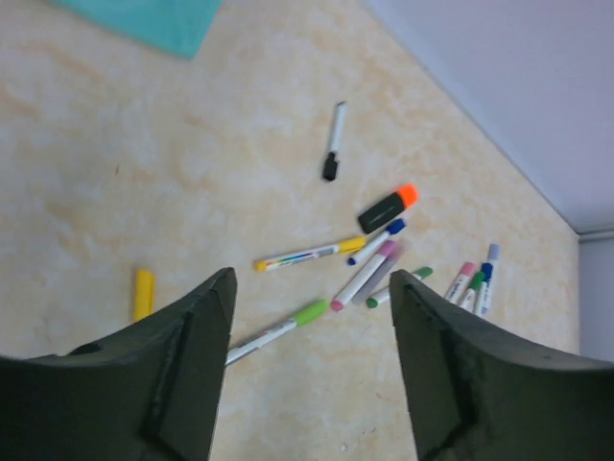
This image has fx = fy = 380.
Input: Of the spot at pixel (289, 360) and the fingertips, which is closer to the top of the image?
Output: the fingertips
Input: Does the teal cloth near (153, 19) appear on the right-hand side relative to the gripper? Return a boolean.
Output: false
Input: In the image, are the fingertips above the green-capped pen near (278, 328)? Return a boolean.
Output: true
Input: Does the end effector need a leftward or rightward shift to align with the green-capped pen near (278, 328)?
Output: left
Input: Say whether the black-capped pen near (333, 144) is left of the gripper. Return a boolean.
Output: false
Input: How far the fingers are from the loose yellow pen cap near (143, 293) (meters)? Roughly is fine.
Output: 0.19
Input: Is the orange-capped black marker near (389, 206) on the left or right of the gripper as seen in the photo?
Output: right
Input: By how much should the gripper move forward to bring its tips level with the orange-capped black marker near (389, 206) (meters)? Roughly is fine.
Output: 0.24
